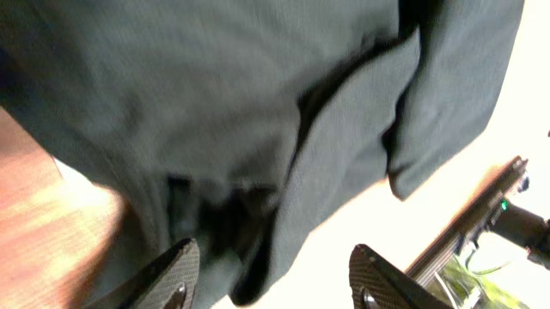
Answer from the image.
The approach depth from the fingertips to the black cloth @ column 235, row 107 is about 1.4 inches.
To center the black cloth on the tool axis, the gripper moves 0.6 inches to the left and 1.6 inches up.
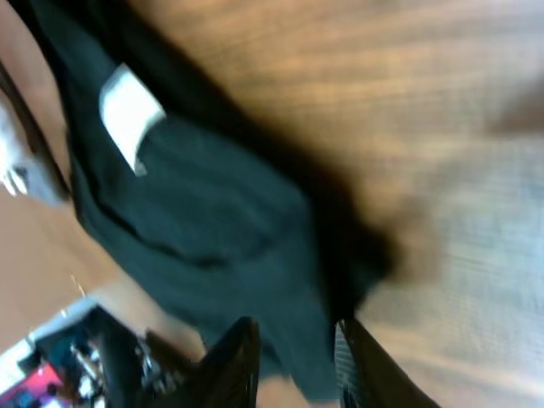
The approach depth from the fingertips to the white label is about 3.4 inches.
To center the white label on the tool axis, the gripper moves 2.8 inches to the left and 1.6 inches up.
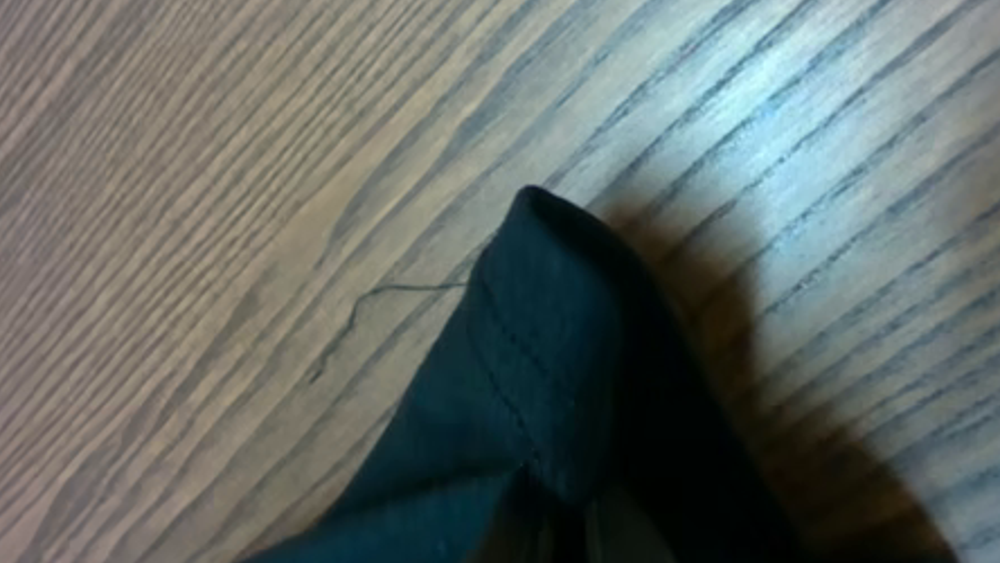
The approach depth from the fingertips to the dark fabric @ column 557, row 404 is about 1.9 inches.
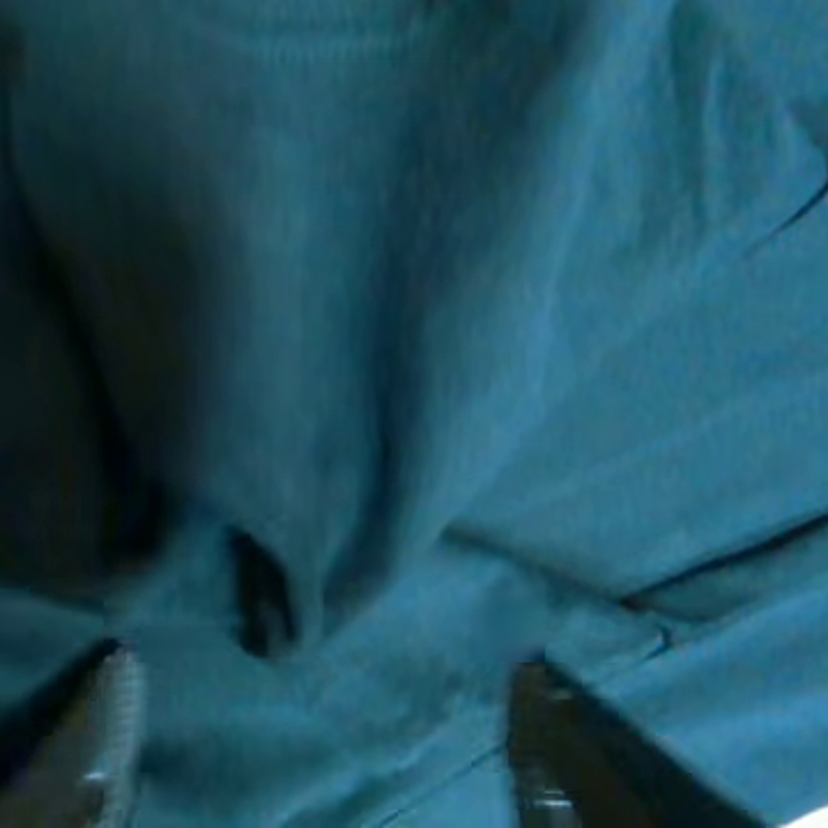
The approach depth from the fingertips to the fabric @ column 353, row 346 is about 2.8 inches.
